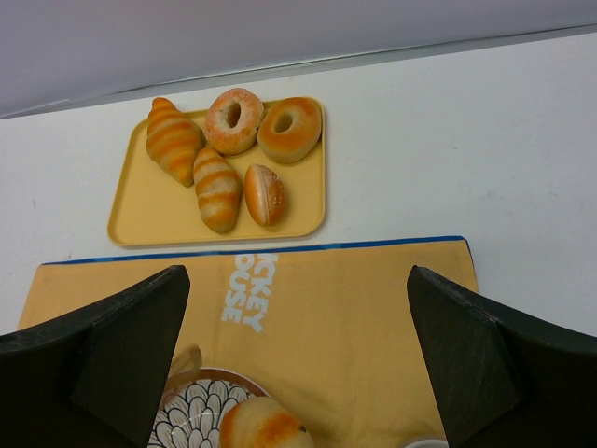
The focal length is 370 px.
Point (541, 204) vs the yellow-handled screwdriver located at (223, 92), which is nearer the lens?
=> I'd need a view that shows the yellow-handled screwdriver, and this one doesn't.
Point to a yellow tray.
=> (126, 224)
